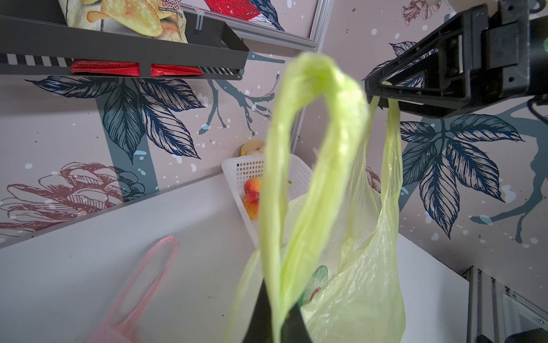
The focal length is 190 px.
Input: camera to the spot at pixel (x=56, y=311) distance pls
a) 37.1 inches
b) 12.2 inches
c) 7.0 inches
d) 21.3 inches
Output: b
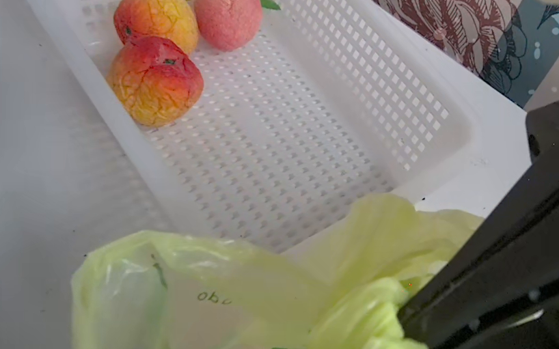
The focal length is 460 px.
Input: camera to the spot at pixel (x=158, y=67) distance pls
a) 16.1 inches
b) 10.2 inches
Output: a
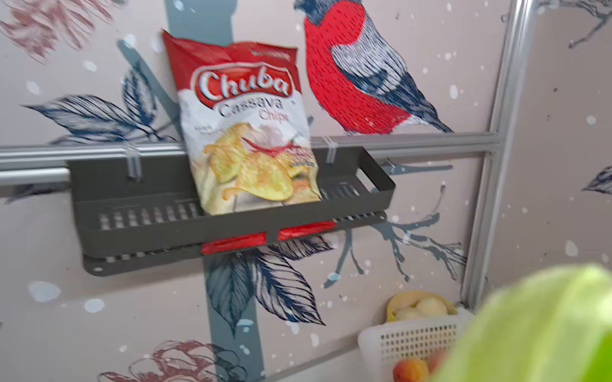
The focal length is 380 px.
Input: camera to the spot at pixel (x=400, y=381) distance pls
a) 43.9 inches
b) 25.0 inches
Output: b
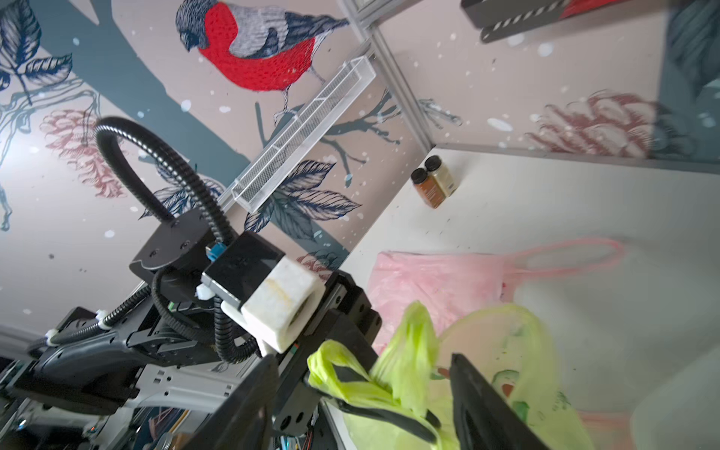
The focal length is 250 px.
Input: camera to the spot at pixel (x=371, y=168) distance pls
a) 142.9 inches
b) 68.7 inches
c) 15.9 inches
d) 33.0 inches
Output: d
